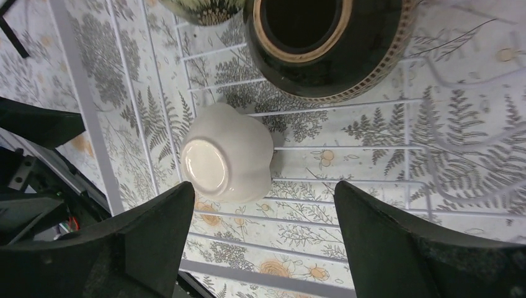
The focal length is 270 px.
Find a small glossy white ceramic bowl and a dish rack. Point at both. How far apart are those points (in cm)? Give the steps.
Small glossy white ceramic bowl: at (227, 148), depth ≈ 21.7 cm
Dish rack: at (291, 285), depth ≈ 30.8 cm
Difference across the image ≈ 16.8 cm
Depth difference = 30.8 - 21.7 = 9.1 cm
Total distance = √(difference across the image² + depth difference²) = √(16.8² + 9.1²) = 19.1 cm
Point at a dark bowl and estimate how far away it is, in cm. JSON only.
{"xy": [327, 45], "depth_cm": 13.7}
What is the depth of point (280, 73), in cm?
16.6
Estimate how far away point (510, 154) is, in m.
0.187
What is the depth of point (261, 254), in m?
0.315
